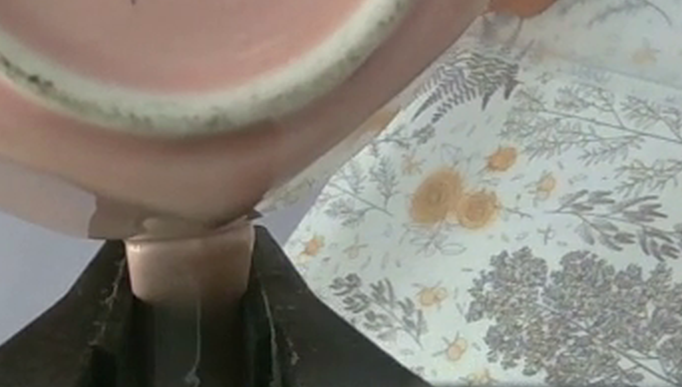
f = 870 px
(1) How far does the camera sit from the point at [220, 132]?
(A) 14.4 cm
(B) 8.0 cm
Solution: (B)
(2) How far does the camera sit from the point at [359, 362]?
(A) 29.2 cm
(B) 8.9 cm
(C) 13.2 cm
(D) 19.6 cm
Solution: (B)
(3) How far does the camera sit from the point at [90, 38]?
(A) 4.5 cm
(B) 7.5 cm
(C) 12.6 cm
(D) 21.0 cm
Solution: (B)
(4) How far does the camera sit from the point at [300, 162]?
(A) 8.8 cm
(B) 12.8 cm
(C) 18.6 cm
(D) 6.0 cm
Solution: (A)
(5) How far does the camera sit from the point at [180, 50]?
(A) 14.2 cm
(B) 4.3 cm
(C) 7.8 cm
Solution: (C)
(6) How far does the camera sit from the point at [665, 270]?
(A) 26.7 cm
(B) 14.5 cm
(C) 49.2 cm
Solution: (C)
